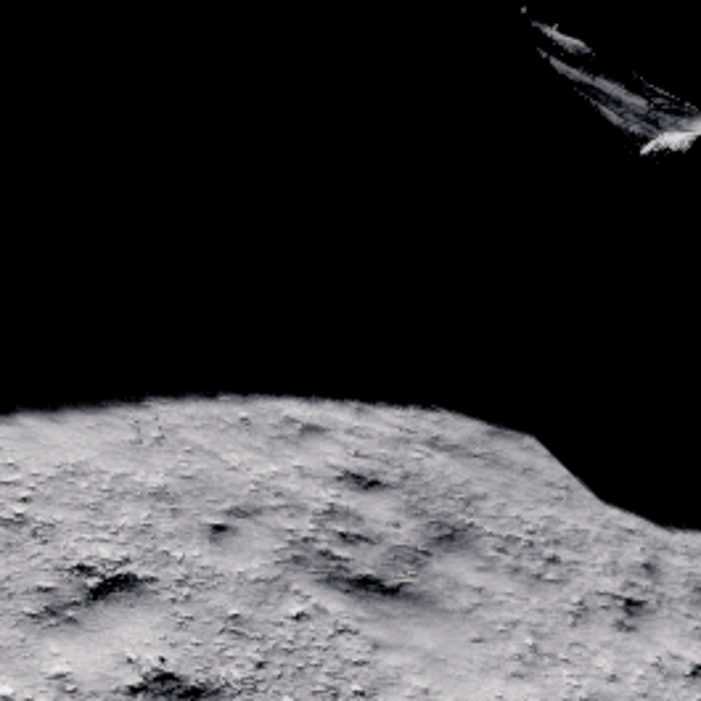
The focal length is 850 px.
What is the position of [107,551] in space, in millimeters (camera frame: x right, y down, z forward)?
(-1891, 1594, 6380)

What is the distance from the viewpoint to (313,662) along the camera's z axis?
20.0ft

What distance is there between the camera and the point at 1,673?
4.90m

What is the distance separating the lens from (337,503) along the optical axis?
334 inches

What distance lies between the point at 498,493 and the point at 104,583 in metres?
5.74

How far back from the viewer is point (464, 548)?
8687 mm

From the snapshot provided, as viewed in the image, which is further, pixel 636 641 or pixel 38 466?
pixel 636 641

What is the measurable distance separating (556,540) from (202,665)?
547cm

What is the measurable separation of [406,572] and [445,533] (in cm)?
117

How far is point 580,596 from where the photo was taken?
8759 mm

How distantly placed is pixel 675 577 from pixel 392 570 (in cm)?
455

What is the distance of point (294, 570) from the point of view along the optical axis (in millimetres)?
7113

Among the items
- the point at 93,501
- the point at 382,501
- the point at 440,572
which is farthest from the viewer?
the point at 382,501

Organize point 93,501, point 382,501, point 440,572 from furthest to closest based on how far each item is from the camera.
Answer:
point 382,501 > point 440,572 > point 93,501

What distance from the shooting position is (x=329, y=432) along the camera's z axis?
9996 millimetres

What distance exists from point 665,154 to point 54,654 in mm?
48210

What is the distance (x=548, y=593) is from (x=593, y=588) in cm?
83

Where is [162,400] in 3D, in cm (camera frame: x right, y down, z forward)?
(-202, 60, 907)

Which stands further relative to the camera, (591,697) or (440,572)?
(440,572)

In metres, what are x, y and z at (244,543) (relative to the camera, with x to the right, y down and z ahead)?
(-0.92, 1.72, 7.18)

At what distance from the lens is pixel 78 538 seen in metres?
6.40

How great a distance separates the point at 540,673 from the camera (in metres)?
7.15

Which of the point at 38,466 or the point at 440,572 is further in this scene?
the point at 440,572
